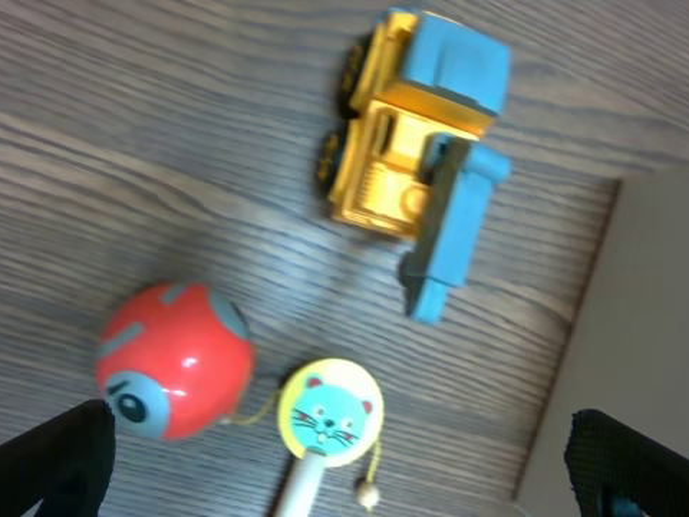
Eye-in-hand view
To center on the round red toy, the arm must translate left.
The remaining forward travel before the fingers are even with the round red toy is 2in.
